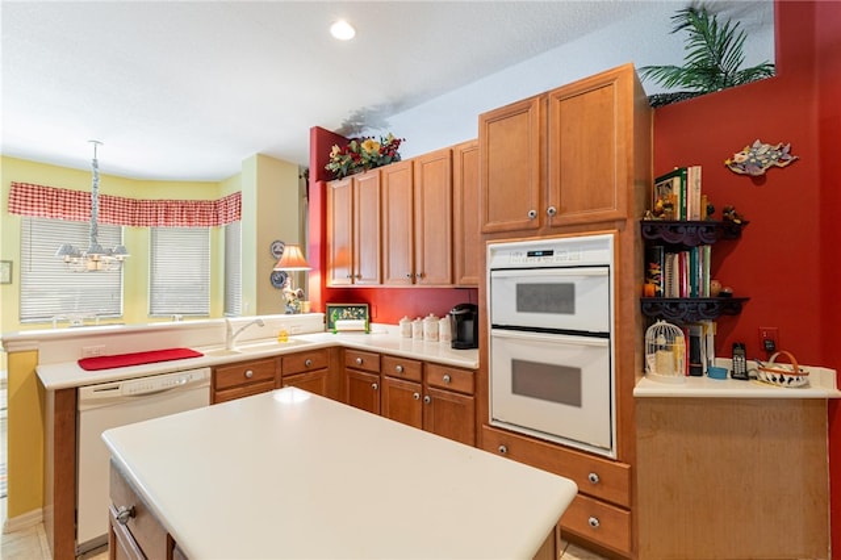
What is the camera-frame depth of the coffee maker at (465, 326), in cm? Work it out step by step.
Edges: (464, 303), (464, 349)
Physical span across the line of sight ≈ 33.5 cm
Span in the image = 349 − 303 = 46 px
Focal length ≈ 380 px
Depth = focal length × physical span ÷ span in the image = 380 × 33.5 ÷ 46 = 276.7 cm
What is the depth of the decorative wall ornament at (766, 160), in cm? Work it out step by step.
Edges: (727, 169), (791, 144)
Physical span across the line of sight ≈ 33.6 cm
Span in the image = √((791 − 727)² + (169 − 144)²) = 69 px
Depth = focal length × physical span ÷ span in the image = 380 × 33.6 ÷ 69 = 185.0 cm
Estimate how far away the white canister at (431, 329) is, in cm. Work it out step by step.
Edges: (432, 313), (431, 341)
Physical span across the line of sight ≈ 22.8 cm
Span in the image = √((432 − 431)² + (341 − 313)²) = 28 px
Depth = focal length × physical span ÷ span in the image = 380 × 22.8 ÷ 28 = 309.4 cm
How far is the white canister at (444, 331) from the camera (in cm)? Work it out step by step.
Edges: (445, 316), (446, 344)
Physical span across the line of sight ≈ 21.8 cm
Span in the image = √((446 − 445)² + (344 − 316)²) = 28 px
Depth = focal length × physical span ÷ span in the image = 380 × 21.8 ÷ 28 = 295.9 cm
